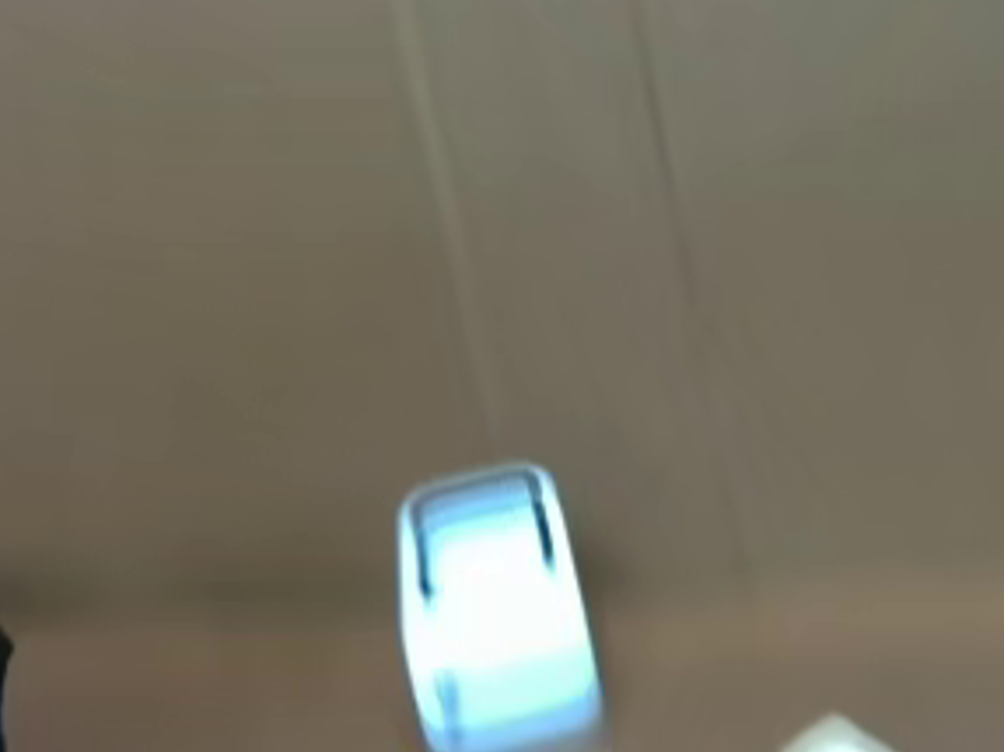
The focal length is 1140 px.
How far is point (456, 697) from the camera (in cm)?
55.1
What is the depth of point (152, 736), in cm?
62.7
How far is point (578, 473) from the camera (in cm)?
69.4
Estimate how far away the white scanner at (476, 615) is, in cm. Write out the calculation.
Real size ≈ 8.8 cm
Edges: (404, 631), (578, 594)
Size in the image = √((578 - 404)² + (631 - 594)²) = 178 px
Distance from the camera = focal length · real size / size in the image = 1140 · 8.8 / 178 = 56.4 cm
